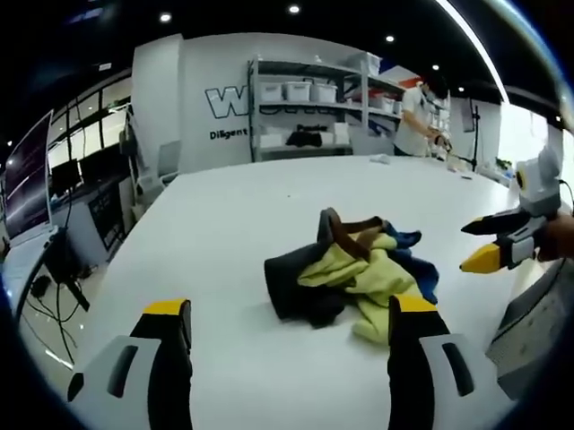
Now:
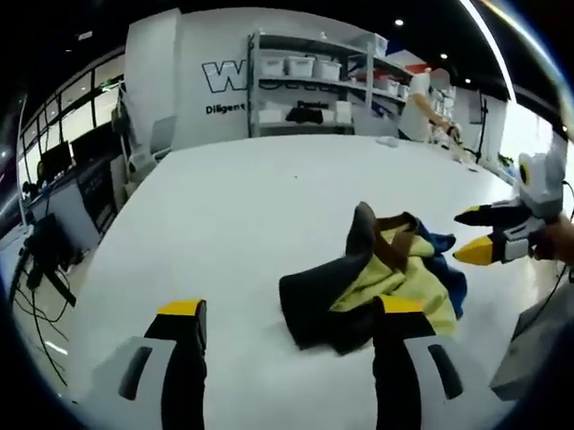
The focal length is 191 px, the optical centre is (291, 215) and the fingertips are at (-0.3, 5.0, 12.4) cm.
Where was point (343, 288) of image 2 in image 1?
[307, 265]
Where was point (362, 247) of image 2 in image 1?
[322, 237]
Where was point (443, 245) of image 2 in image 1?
[409, 239]
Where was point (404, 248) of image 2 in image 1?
[368, 242]
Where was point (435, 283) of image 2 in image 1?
[398, 270]
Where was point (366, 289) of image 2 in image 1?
[333, 273]
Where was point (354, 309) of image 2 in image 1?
[320, 286]
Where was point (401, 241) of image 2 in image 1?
[366, 237]
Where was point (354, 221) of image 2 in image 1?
[320, 221]
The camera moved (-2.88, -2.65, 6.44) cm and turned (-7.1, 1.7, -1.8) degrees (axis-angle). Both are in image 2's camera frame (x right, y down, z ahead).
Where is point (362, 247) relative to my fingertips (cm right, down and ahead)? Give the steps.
Same point in image 1: (322, 237)
Lens distortion: too large to triangulate
Estimated depth ~ 14.4 cm
Right of the camera ~ 5.7 cm
Down from the camera ~ 2.6 cm
Offset = (right, down, depth) - fingertips = (5.7, 2.6, 14.4) - (-0.3, 5.0, 12.4) = (6.0, -2.4, 2.0) cm
If I closed now, would that point be between the fingertips? no
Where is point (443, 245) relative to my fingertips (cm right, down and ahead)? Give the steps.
Same point in image 1: (409, 239)
Lens distortion: too large to triangulate
Estimated depth ~ 18.3 cm
Right of the camera ~ 19.4 cm
Down from the camera ~ 3.8 cm
Offset = (right, down, depth) - fingertips = (19.4, 3.8, 18.3) - (-0.3, 5.0, 12.4) = (19.7, -1.2, 5.9) cm
If I closed now, would that point be between the fingertips? no
